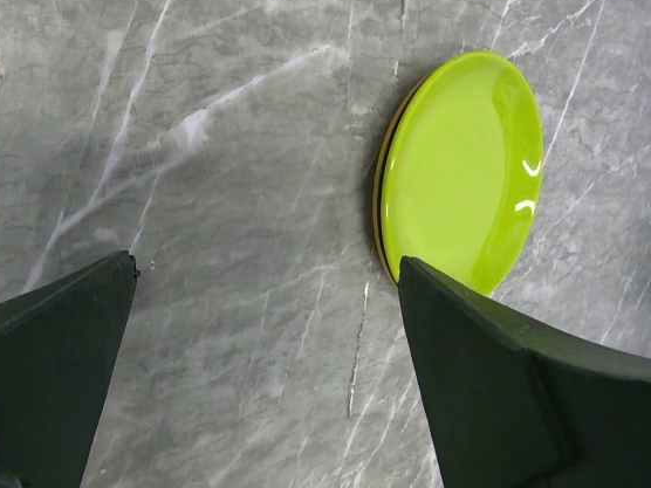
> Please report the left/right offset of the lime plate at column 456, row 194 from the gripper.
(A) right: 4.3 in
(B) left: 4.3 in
A
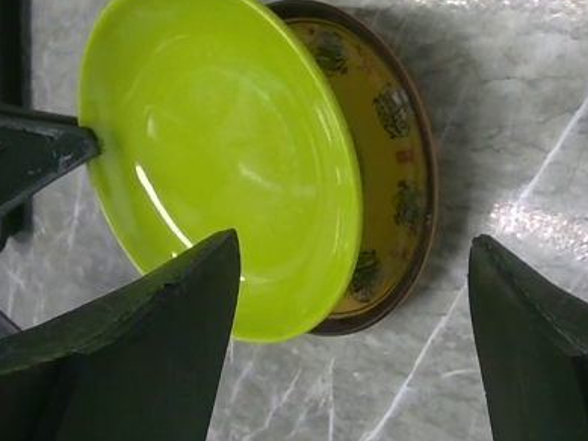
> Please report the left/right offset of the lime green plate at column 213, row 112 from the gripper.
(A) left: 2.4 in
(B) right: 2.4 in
A
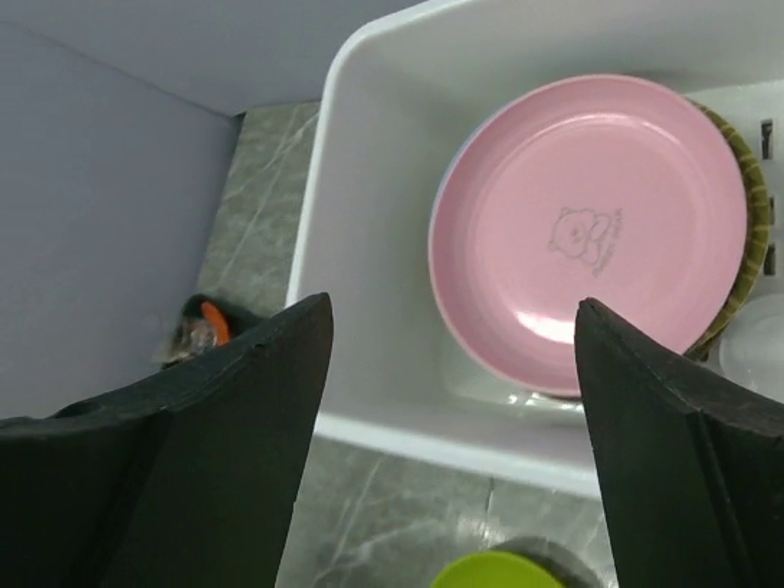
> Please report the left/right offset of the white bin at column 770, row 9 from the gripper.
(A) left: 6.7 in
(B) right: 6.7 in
B
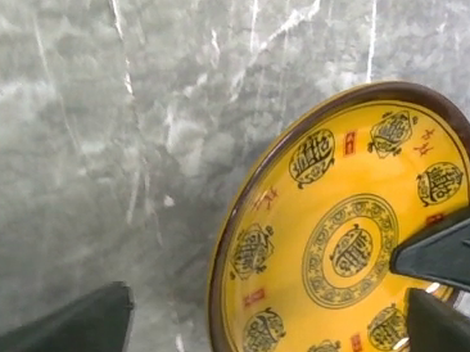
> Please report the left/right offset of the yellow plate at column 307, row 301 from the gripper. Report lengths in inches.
Right: 0.6 in.
